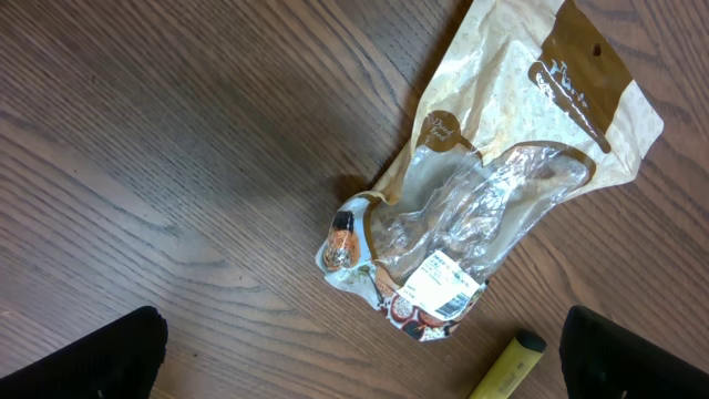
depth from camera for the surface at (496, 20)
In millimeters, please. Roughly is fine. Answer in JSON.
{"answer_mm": 177}
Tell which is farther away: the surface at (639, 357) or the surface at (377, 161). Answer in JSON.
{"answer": "surface at (377, 161)"}
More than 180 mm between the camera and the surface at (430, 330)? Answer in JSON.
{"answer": true}
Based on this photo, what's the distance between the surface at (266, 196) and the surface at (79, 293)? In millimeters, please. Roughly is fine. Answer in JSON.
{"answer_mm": 144}
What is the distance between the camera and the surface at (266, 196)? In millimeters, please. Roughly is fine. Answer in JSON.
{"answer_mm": 226}
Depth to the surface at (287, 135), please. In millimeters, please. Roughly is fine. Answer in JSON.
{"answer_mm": 213}
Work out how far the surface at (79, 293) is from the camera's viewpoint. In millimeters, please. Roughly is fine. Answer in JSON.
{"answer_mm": 237}
